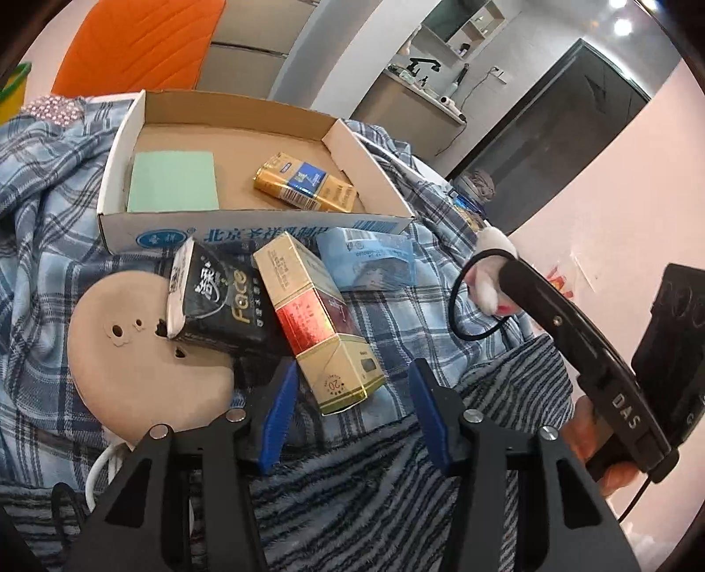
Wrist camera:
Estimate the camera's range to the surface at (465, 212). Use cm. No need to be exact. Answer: Roughly 40 cm from the viewpoint.
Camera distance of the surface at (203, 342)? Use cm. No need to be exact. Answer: Roughly 10 cm.
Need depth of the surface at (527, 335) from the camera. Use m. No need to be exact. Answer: About 0.30 m from the camera.
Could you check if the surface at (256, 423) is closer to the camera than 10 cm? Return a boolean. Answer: True
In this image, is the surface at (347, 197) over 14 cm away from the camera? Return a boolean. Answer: True
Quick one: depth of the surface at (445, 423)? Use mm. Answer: Somewhere near 77 mm.
